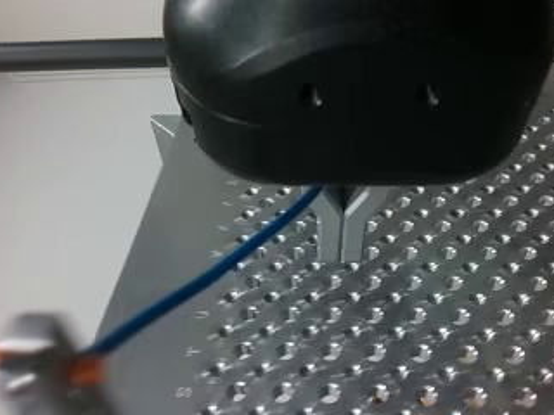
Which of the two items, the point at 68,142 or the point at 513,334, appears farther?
the point at 68,142

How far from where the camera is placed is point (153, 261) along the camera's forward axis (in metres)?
0.29

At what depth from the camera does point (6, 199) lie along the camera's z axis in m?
1.47

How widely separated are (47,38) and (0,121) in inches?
12.01

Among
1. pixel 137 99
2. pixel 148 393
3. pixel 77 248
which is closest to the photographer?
pixel 148 393

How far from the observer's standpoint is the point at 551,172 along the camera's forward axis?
12.23 inches

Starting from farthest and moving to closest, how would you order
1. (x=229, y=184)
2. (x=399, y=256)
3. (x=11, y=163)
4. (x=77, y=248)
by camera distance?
(x=11, y=163) → (x=77, y=248) → (x=229, y=184) → (x=399, y=256)

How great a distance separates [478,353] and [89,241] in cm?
122.5

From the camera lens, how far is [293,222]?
0.980ft

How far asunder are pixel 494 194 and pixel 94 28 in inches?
65.64

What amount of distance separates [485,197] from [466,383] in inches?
4.76

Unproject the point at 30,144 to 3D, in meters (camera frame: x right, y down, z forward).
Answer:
(-0.742, -0.189, 1.636)

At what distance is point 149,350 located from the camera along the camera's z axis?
0.805 ft

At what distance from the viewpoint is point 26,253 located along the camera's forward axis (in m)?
1.31

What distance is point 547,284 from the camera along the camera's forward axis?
0.25m

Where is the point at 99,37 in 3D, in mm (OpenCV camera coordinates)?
(-563, -542, 1728)

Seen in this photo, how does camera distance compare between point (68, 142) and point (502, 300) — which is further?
point (68, 142)

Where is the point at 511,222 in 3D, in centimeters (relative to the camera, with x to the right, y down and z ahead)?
(12.9, 0.8, 28.4)

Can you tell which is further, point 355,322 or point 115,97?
point 115,97

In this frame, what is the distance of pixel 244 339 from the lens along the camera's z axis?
244mm

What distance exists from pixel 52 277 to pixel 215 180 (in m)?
1.05

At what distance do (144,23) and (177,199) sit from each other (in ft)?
4.97

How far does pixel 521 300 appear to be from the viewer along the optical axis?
0.25 meters
